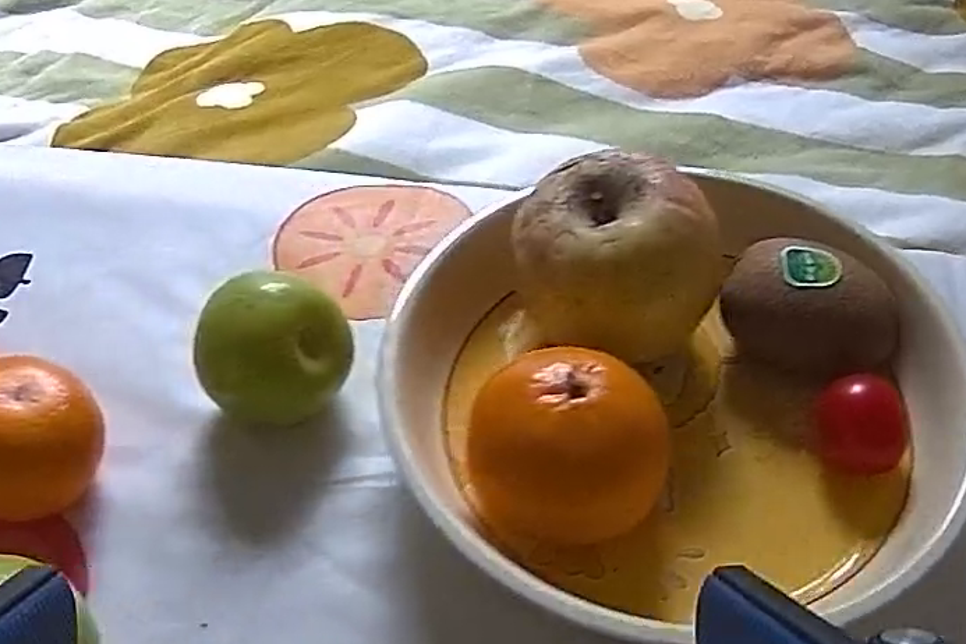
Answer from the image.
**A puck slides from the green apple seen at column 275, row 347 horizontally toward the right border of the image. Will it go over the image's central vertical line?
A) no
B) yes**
B

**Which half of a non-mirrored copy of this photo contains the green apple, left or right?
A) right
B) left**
B

